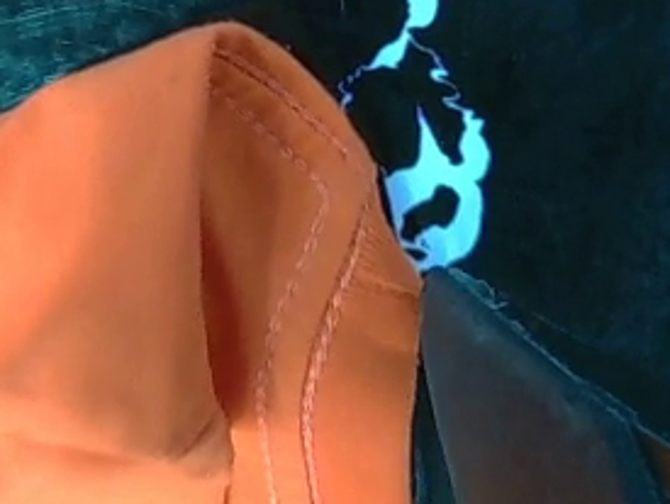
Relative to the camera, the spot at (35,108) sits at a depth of 6.0 inches.
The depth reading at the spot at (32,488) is 7.2 inches.
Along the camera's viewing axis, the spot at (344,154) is 6.0 inches out.
